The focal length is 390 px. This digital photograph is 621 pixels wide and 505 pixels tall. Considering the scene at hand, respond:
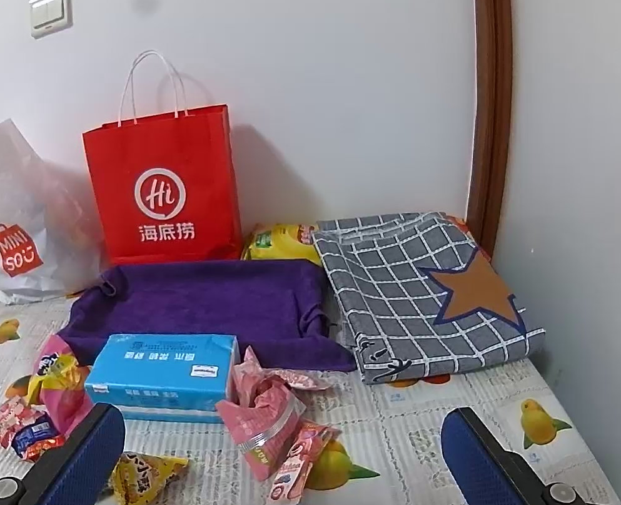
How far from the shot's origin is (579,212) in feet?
1.562

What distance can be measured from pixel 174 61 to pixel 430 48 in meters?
0.453

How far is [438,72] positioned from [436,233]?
1.014 feet

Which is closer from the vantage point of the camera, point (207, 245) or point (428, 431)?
point (428, 431)

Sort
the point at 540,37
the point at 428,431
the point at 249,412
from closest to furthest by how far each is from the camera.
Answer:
1. the point at 249,412
2. the point at 428,431
3. the point at 540,37

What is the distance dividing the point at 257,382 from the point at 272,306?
20.4 centimetres

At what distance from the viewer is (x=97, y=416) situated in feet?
0.287

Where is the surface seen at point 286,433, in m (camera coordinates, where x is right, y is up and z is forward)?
(-0.021, -0.165, 0.325)

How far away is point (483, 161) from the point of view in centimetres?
68.4

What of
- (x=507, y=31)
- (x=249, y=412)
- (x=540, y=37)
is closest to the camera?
(x=249, y=412)

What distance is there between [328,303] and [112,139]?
412 mm

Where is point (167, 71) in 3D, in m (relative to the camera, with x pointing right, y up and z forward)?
(-0.240, 0.323, 0.589)

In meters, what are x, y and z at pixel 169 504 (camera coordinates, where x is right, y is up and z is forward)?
(-0.120, -0.216, 0.267)

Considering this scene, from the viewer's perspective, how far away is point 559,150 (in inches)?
19.88

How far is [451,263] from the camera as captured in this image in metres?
0.586

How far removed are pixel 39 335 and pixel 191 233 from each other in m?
0.297

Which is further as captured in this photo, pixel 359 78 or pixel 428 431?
pixel 359 78

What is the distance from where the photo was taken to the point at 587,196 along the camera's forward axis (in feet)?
1.486

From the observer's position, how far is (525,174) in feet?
2.008

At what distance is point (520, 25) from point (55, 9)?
2.704 feet

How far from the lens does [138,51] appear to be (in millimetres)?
563

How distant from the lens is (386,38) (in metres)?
0.608

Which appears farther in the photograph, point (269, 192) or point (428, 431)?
point (269, 192)
